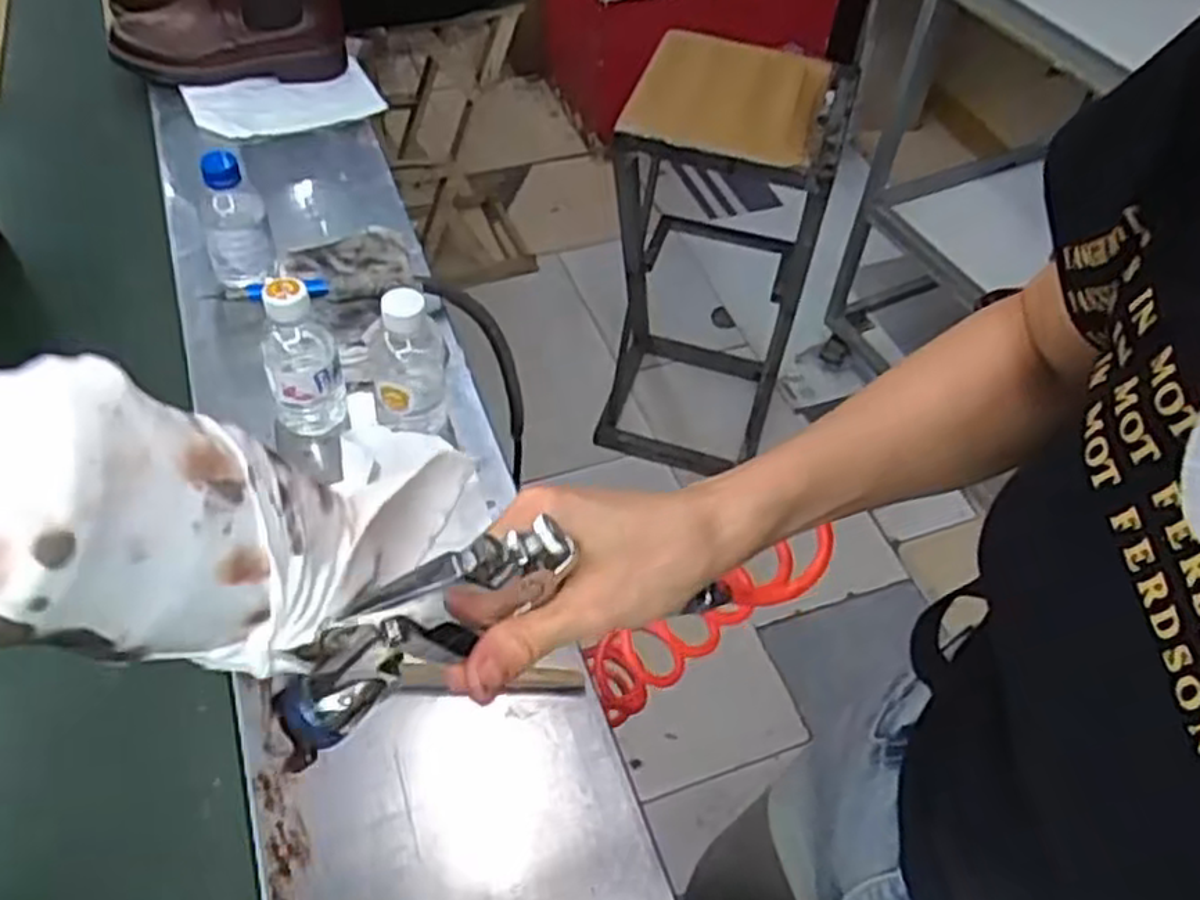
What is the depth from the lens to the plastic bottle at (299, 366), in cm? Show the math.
Edge pixels: (285, 276), (316, 437)
True size across the view ≈ 13.3 cm
Apparent size = √((316 − 285)² + (437 − 276)²) = 164 px
Focal length ≈ 930 px
Distance = focal length × true size ÷ apparent size = 930 × 13.3 ÷ 164 = 75.4 cm
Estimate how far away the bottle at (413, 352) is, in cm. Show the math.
Edge pixels: (410, 287), (406, 430)
True size across the view ≈ 11.5 cm
Apparent size = √((410 − 406)² + (430 − 287)²) = 143 px
Distance = focal length × true size ÷ apparent size = 930 × 11.5 ÷ 143 = 74.8 cm
